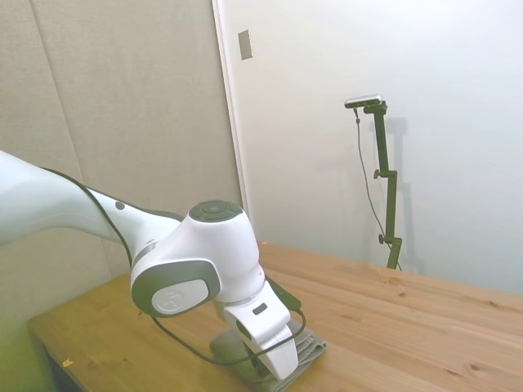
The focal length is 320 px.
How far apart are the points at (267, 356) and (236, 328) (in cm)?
11.4
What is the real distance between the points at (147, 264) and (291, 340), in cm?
22.4
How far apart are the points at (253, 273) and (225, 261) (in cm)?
5.5
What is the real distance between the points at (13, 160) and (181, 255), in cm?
20.8
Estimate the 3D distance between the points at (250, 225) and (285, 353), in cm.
18.4
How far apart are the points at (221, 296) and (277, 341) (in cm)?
9.9
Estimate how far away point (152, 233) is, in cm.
46.8
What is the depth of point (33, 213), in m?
0.347
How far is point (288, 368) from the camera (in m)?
0.453
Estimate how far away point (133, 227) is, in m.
0.485
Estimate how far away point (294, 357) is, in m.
0.458
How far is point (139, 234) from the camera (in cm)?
48.5
